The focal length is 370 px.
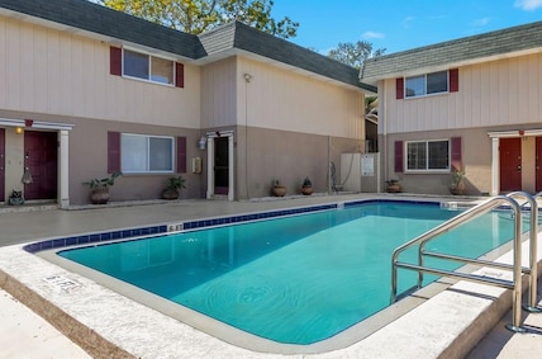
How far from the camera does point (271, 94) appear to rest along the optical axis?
39.8 feet

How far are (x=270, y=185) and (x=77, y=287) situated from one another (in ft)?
30.5

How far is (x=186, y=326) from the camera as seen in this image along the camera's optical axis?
2168mm

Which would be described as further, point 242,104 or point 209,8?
point 209,8

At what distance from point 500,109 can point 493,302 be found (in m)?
10.2

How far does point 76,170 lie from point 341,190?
340 inches

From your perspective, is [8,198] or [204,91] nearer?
[8,198]

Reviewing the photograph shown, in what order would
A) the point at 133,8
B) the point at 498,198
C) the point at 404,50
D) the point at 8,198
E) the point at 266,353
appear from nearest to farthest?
the point at 266,353, the point at 498,198, the point at 8,198, the point at 404,50, the point at 133,8

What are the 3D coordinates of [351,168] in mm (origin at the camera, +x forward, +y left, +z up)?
(14155, -3141, 441)

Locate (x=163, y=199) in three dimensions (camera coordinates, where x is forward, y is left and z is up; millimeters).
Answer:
(11467, 3061, -592)

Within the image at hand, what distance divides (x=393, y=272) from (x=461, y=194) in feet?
31.2

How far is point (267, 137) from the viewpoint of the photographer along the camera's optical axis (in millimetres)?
12054

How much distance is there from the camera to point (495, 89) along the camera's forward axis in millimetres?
10479

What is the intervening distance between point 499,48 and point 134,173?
1088 cm

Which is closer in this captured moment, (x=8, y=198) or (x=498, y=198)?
(x=498, y=198)

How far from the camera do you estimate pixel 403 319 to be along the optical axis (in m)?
2.11

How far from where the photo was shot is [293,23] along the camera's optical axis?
67.0 ft

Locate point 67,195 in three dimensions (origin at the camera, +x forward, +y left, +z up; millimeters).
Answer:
(9913, 4915, -403)

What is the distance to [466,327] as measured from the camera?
1.92m

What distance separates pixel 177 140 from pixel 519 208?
10.9 metres

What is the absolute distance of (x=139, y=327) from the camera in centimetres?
214

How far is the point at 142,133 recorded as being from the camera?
1118 centimetres

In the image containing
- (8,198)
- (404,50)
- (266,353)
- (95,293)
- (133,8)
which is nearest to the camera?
(266,353)
